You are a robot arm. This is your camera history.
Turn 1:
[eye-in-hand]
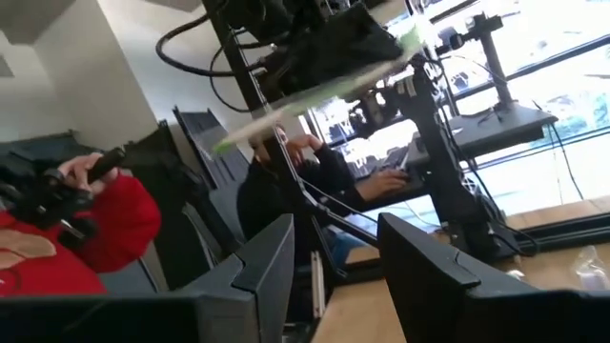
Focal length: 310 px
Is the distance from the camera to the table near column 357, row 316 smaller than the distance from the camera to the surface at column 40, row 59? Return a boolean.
true
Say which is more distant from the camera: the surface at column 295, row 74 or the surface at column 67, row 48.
It's the surface at column 67, row 48.
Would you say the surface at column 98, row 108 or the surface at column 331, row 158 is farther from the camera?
My answer is the surface at column 98, row 108.
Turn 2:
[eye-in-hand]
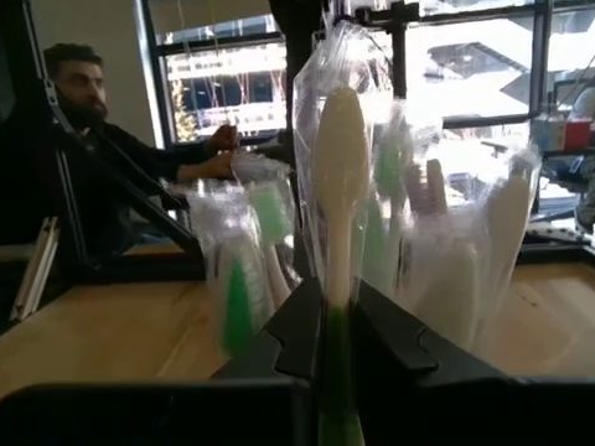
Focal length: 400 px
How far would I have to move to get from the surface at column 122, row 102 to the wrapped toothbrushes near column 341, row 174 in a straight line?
The distance is about 3.55 m.
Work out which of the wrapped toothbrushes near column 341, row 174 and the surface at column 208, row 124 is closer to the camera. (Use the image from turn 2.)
Going with the wrapped toothbrushes near column 341, row 174.
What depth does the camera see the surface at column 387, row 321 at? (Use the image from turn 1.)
I'd estimate 0.60 m.
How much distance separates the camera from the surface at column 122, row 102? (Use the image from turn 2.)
Maybe 3.20 m.
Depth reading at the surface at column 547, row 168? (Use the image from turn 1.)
2.74 m.
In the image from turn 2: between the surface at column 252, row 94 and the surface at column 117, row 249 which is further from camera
The surface at column 252, row 94 is more distant.
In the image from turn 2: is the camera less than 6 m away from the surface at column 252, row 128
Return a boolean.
true
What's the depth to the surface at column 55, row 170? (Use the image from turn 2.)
Depth: 0.56 m.
